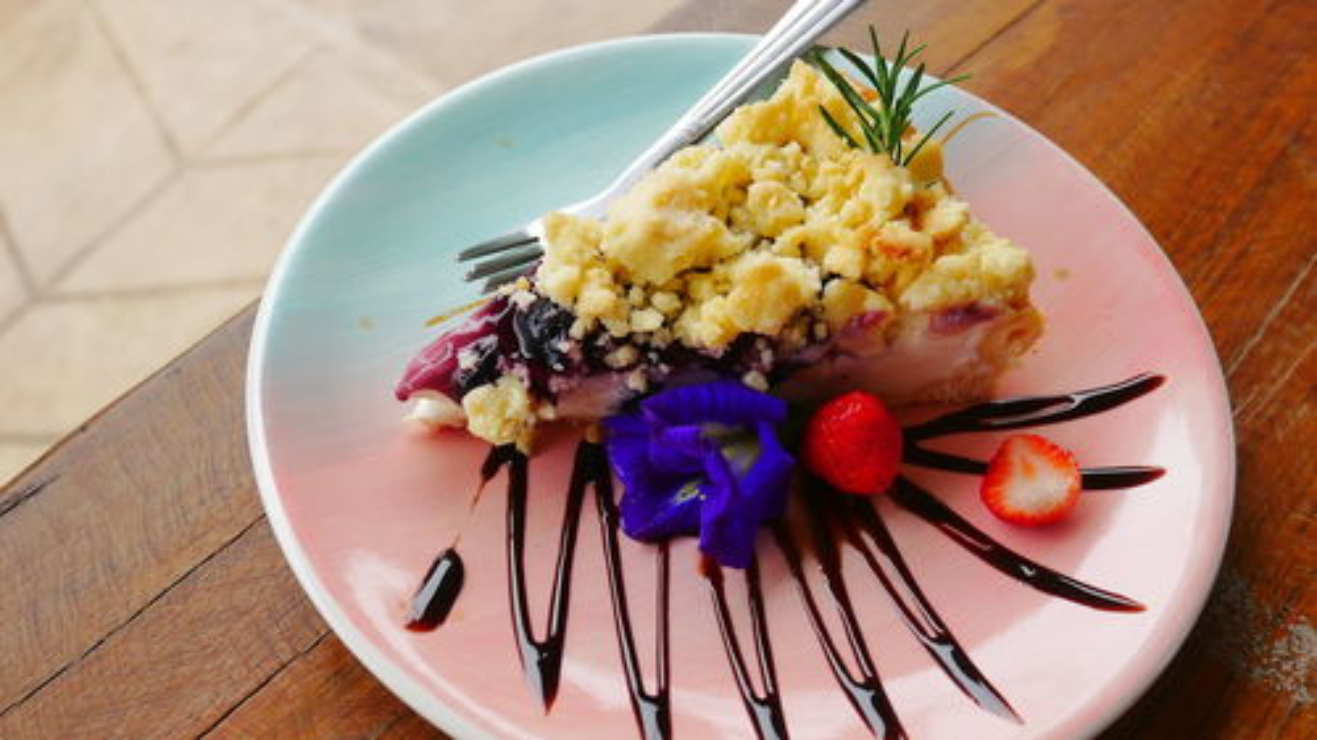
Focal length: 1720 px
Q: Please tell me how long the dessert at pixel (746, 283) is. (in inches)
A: Approx. 5.1 inches.
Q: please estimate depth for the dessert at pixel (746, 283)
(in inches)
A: Approx. 13.8 inches.
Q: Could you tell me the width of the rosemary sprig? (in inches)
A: Approx. 1.2 inches.
